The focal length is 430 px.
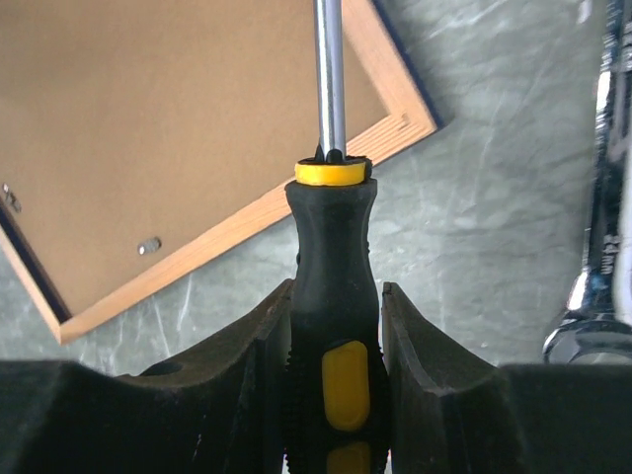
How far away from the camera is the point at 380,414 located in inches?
4.33

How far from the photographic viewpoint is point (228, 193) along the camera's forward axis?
248 mm

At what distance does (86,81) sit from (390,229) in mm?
208

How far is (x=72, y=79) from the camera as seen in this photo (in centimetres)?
27.8

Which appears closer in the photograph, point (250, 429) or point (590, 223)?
point (250, 429)

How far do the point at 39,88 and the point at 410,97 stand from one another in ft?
0.831

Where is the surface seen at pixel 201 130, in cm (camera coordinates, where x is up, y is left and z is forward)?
(5.9, 6.3, 24.4)

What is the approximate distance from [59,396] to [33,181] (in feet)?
1.150

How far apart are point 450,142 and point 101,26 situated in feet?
0.688

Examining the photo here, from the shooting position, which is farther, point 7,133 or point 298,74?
point 7,133

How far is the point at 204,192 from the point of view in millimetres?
256

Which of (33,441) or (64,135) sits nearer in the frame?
(33,441)

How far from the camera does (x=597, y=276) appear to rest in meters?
0.170

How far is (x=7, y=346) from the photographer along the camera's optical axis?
44.1 cm

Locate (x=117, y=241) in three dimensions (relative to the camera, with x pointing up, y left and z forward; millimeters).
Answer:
(-3, 134, 305)

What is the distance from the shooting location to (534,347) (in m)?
0.197

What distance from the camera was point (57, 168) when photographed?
0.311 meters

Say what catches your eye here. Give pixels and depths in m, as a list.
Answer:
- wrench (614,197): 0.160 m
- screwdriver (330,286): 0.108 m
